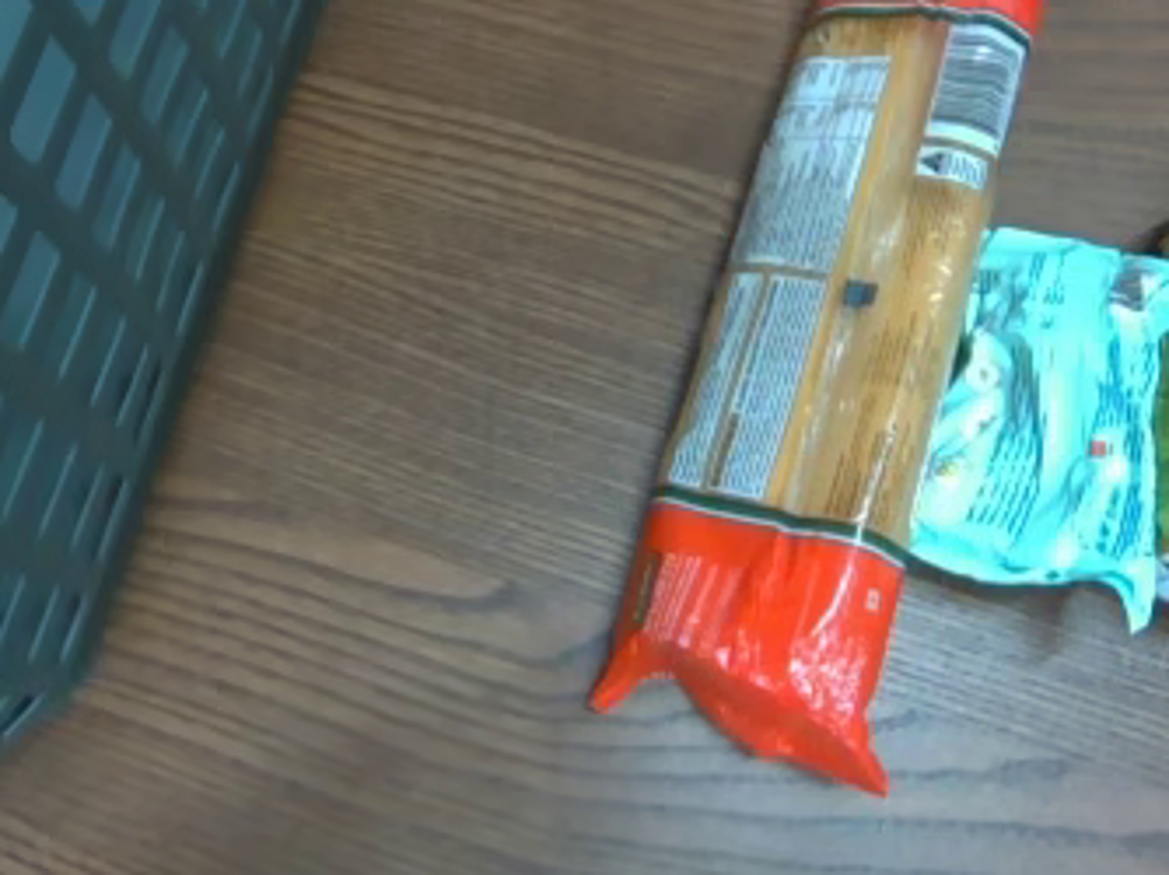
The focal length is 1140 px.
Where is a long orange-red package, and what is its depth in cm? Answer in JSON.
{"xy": [768, 572], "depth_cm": 32.5}
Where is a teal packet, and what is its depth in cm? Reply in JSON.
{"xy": [1037, 477], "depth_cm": 33.8}
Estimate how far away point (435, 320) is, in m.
0.399
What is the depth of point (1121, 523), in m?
0.324
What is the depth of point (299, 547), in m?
0.379
